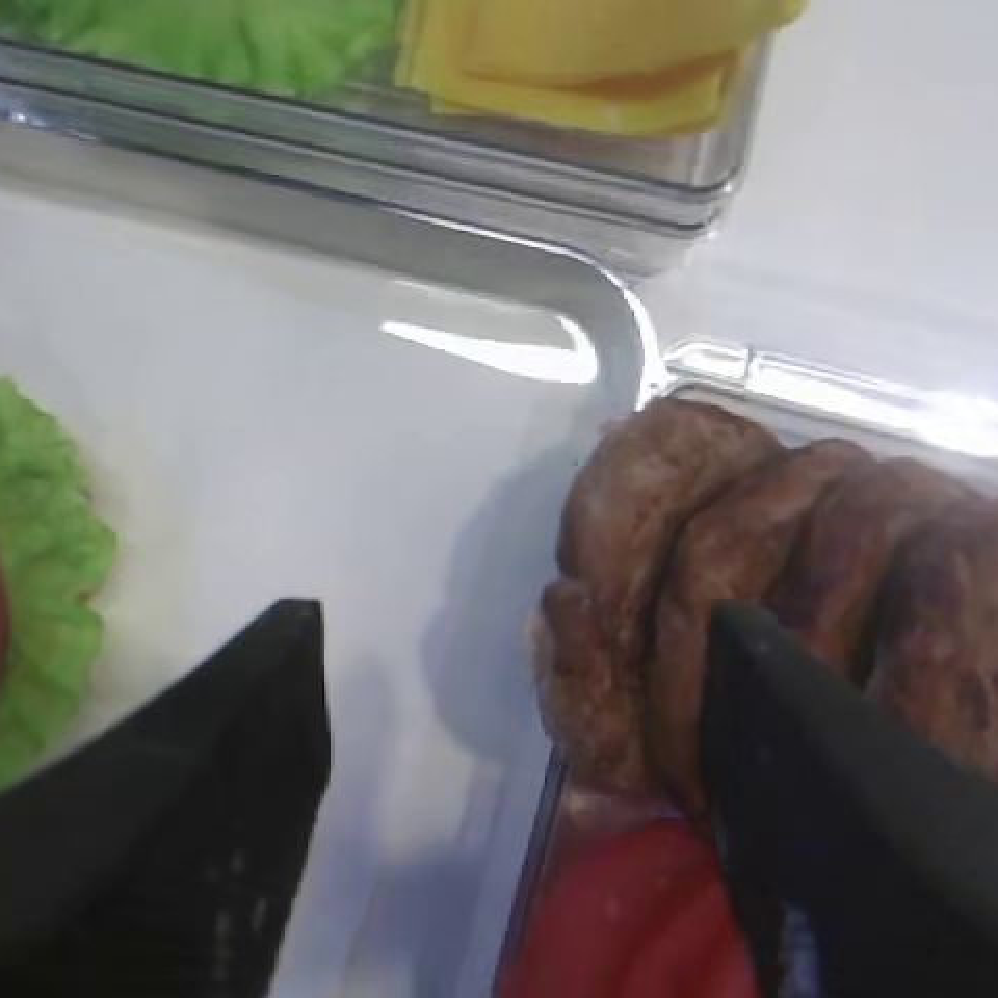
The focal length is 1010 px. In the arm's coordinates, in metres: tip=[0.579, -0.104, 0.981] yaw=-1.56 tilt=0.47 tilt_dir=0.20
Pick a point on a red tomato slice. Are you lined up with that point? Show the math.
Red tomato slice: pixel (597, 913)
Where the gripper would land: (546, 627)
Error right in the picture ≈ 0.009 m
Error up in the picture ≈ -0.059 m
Picture right, in the arm's axes = (cos(yaw), sin(yaw)) = (cos(-1.56), sin(-1.56)) = (0.011, -1.000)
Picture up, in the arm's axes = (-sin(yaw), cos(yaw)) = (1.000, 0.011)
Move = error right * picture right + error up * picture up = 0.009 * (0.011, -1.000) + (-0.059) * (1.000, 0.011) = (-0.059, -0.010) m
New position = tip + move = (0.579, -0.104) + (-0.059, -0.010) = (0.520, -0.114) m
Distance to move = sqrt((-0.059)^2 + (-0.010)^2) = 0.060 m
Lined up (within 0.02 m)? 0.060 >= 0.02, so no
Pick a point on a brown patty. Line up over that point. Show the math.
Brown patty: pixel (994, 624)
Where the gripper would land: (546, 627)
Error right in the picture ≈ 0.088 m
Error up in the picture ≈ 0.002 m
Picture right, in the arm's axes = (cos(yaw), sin(yaw)) = (cos(-1.56), sin(-1.56)) = (0.011, -1.000)
Picture up, in the arm's axes = (-sin(yaw), cos(yaw)) = (1.000, 0.011)
Move = error right * picture right + error up * picture up = 0.088 * (0.011, -1.000) + 0.002 * (1.000, 0.011) = (0.003, -0.088) m
New position = tip + move = (0.579, -0.104) + (0.003, -0.088) = (0.582, -0.192) m
Distance to move = sqrt(0.003^2 + (-0.088)^2) = 0.088 m
Already lined up (within 0.02 m)? 0.088 >= 0.02, so no
